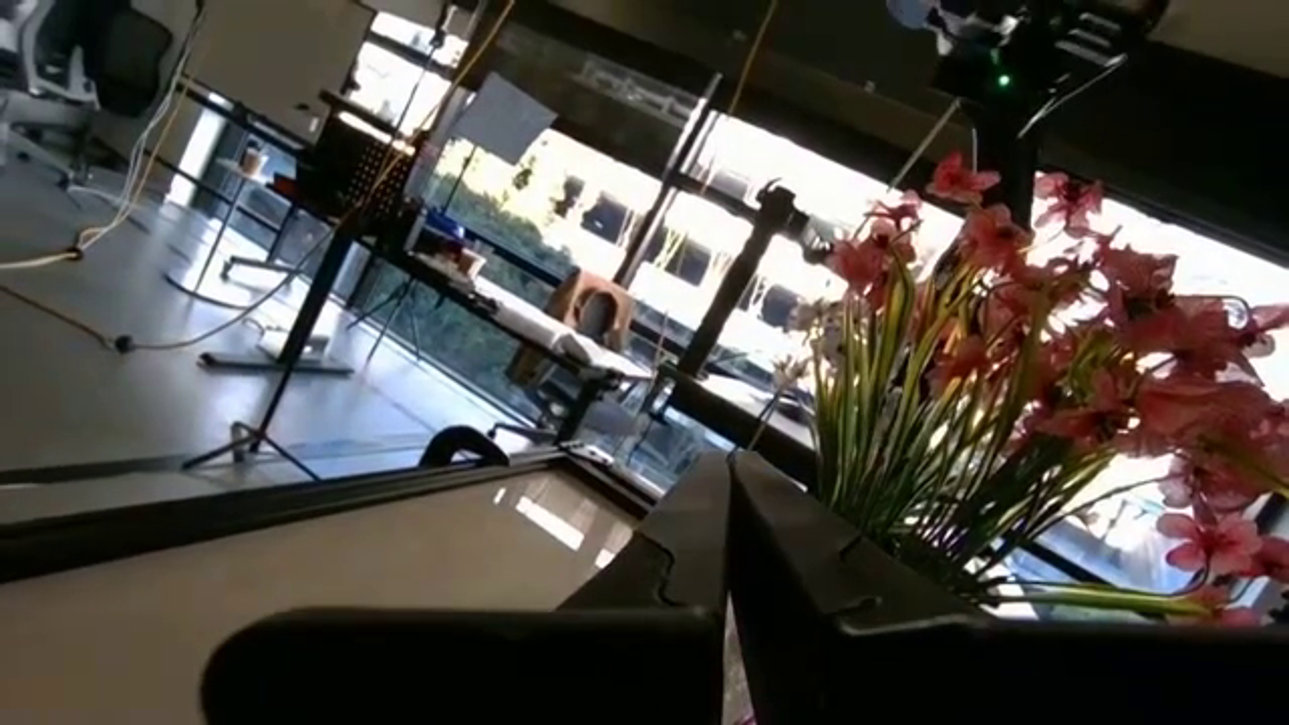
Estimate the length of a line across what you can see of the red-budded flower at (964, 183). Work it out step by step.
True size ~ 2.5 cm
Endpoints: (938, 169), (982, 193)
Apparent size = sqrt((982 - 938)**2 + (193 - 169)**2) = 50 px
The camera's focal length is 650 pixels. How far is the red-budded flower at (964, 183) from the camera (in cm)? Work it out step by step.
Depth = focal length * true size / apparent size = 650 * 2.5 / 50 = 32.5 cm
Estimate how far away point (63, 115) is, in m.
3.533
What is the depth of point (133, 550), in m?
0.339
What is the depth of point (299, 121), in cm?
368.7
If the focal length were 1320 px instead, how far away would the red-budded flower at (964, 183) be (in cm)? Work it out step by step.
Depth = focal length * true size / apparent size = 1320 * 2.5 / 50 = 66.0 cm
